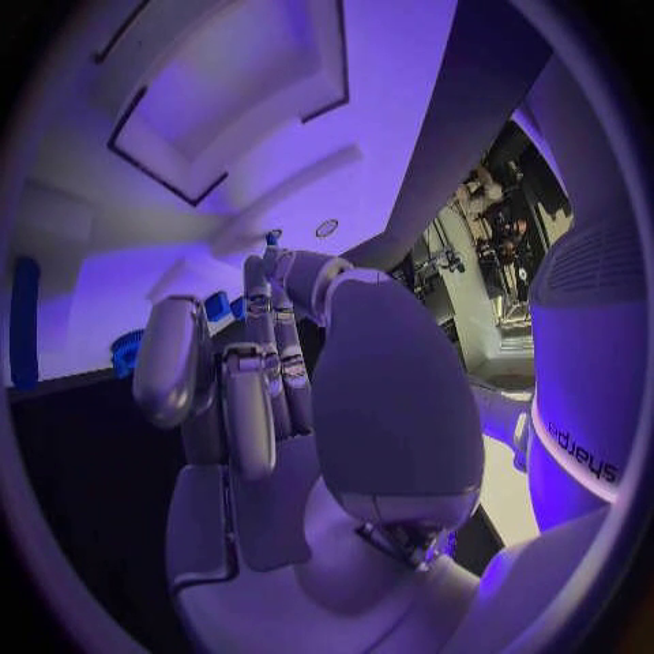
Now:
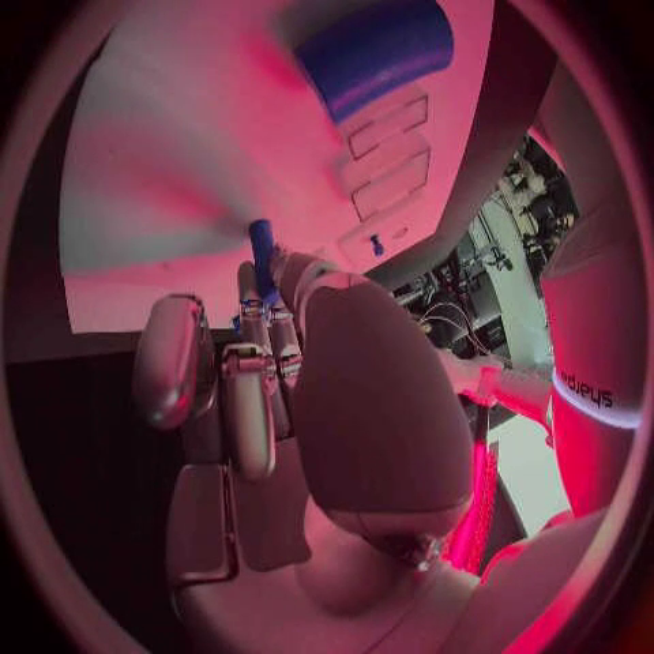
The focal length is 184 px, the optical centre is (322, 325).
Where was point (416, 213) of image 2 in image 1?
[354, 213]
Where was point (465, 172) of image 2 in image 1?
[423, 163]
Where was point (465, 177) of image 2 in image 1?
[423, 170]
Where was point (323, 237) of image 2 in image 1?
[213, 254]
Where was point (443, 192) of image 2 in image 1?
[392, 188]
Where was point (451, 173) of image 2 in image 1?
[404, 161]
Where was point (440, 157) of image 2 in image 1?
[386, 131]
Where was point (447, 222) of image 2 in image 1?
[399, 226]
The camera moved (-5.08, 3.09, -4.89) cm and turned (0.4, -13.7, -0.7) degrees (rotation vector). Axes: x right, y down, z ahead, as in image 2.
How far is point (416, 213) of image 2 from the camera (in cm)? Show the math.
Match in image 1: (354, 213)
Lens distortion: too large to triangulate
Depth by eye ≈ 20.7 cm
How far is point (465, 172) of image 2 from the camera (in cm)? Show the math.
Match in image 1: (423, 163)
Lens distortion: too large to triangulate
Depth by eye ≈ 15.8 cm
